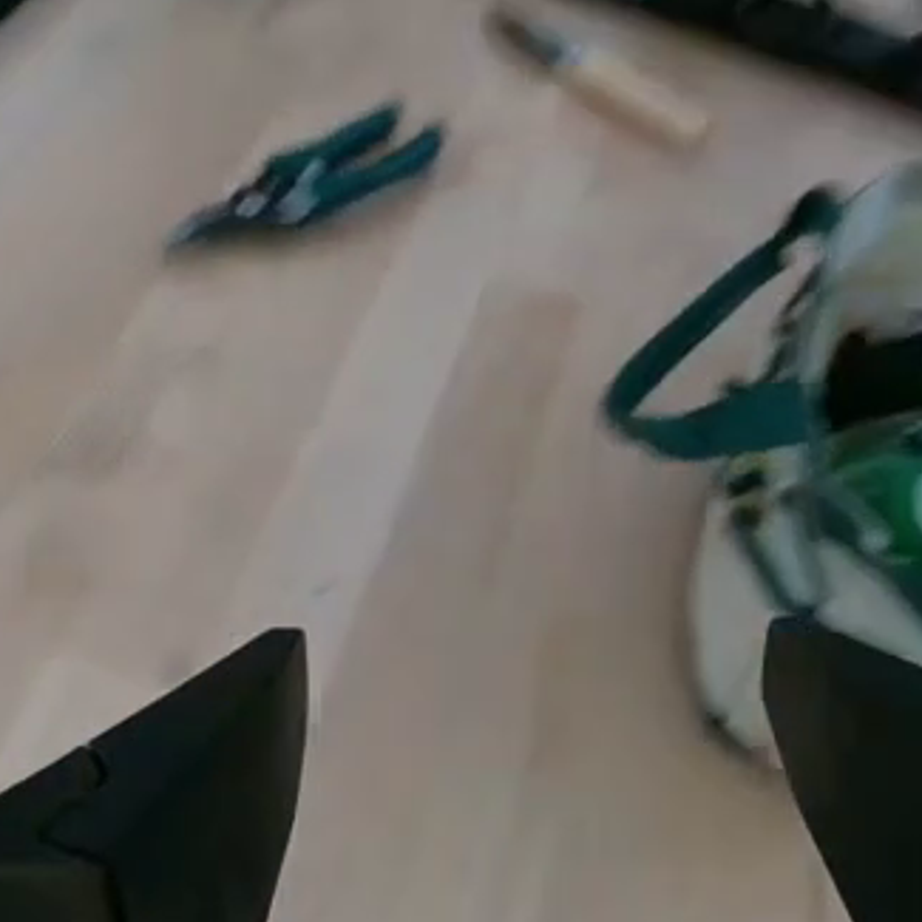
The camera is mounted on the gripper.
How much lateral travel brings the tool tip in line with the bag at 790,432? [cm] A rough figure will do. -> It comes to 8 centimeters right.
Distance from the jaw tips to the bag at 790,432 along the approach axis? [cm] A rough figure will do. -> Approx. 14 centimeters.
